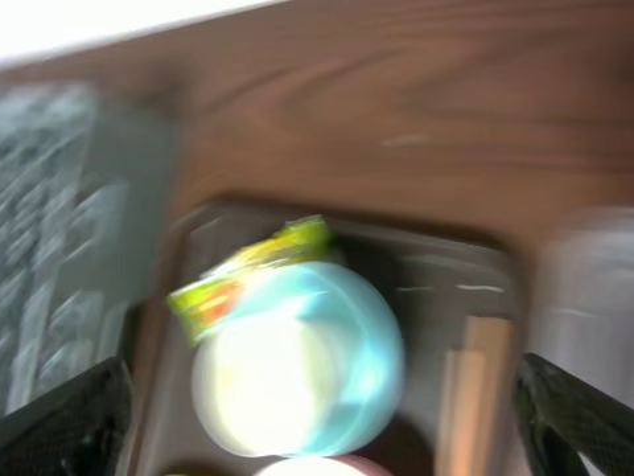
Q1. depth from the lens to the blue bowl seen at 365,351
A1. 261 mm

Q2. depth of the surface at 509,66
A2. 279 mm

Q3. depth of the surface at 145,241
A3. 415 mm

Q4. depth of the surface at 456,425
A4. 271 mm

